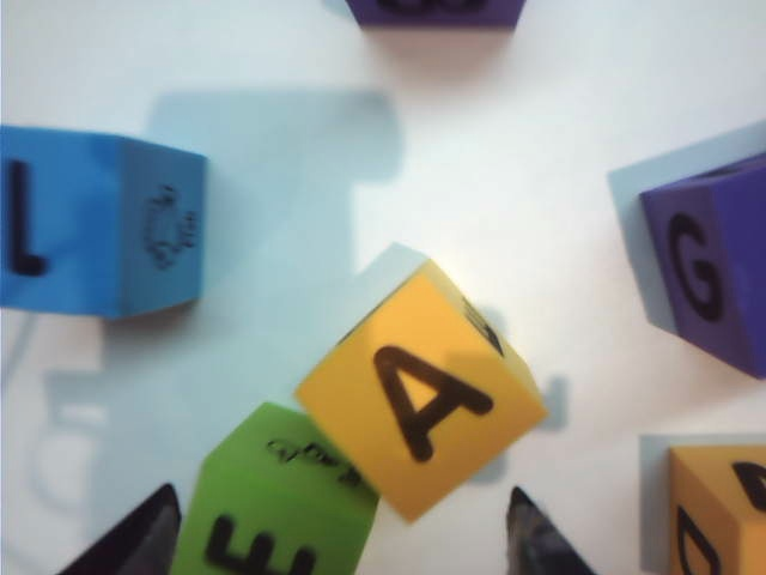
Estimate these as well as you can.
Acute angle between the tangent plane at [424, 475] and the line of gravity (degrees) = 89 degrees
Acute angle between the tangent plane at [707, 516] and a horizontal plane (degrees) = 89 degrees
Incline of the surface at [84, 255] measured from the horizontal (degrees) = 2 degrees
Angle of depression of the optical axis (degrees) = 77 degrees
